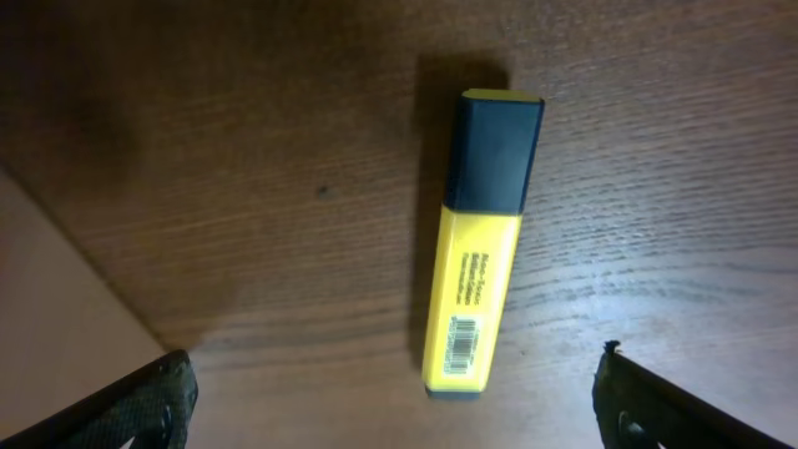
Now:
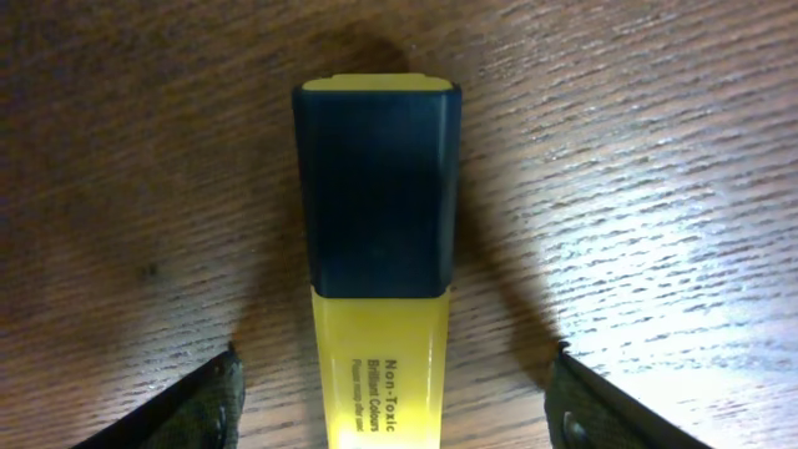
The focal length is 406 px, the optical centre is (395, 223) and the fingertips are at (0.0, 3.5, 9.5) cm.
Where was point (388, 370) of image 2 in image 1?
[483, 262]
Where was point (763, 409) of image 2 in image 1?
[683, 327]
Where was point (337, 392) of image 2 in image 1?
[448, 276]
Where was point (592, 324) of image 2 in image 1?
[589, 258]
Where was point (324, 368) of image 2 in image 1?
[442, 259]
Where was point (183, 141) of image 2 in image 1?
[373, 111]
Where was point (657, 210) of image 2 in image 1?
[637, 188]
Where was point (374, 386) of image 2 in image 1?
[473, 272]
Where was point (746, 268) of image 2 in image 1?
[683, 231]
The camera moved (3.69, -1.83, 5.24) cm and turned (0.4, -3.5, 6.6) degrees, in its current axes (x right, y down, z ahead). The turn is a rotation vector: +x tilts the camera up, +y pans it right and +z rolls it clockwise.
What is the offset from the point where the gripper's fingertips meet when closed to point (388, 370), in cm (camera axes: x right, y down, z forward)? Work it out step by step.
Match in image 1: (483, 262)
Lens distortion: small
Without the rotation = (483, 262) rotated by (-0.4, 3.5, -6.6) degrees = (514, 254)
Parallax in x = 514 − 388 = 126 px
Pixels from centre = 514 − 395 = 119 px
Depth = (focal length × move right − pixels from centre × move ahead) / parallax = (406 × 3.69 − 119 × 5.24) / 126 = (1498.14 − 623.56) / 126 = 874.58 / 126 = 6.9 cm
Right of the camera = (x − centre x) × depth / focal length = (388 − 395) × 6.9 / 406 = -0.1 cm
Down from the camera = (y − centre y) × depth / focal length = (370 − 223) × 6.9 / 406 = 2.5 cm
Offset = (right, down, depth) − fingertips = (-0.1, 2.5, 6.9) − (0.0, 3.5, 9.5) = (-0.1, -1.0, -2.6) cm
Would closing now pinch that exact spot? no
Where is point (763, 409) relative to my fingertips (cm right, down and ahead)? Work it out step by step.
Match in image 1: (683, 327)
Lens distortion: small
Without the rotation = (683, 327) rotated by (-0.4, 3.5, -6.6) degrees = (733, 298)
Parallax in y = 298 − 409 = -111 px
Pixels from centre = 298 − 223 = 75 px
Depth = (focal length × move down − pixels from centre × move ahead) / parallax = (406 × (-1.83) − 75 × 5.24) / (-111) = (-742.98 − 393) / (-111) = -1135.98 / (-111) = 10.2 cm
Right of the camera = (x − centre x) × depth / focal length = (763 − 395) × 10.2 / 406 = 9.2 cm
Down from the camera = (y − centre y) × depth / focal length = (409 − 223) × 10.2 / 406 = 4.7 cm
Offset = (right, down, depth) − fingertips = (9.2, 4.7, 10.2) − (0.0, 3.5, 9.5) = (9.2, 1.2, 0.7) cm
Would closing now pinch that exact spot? no
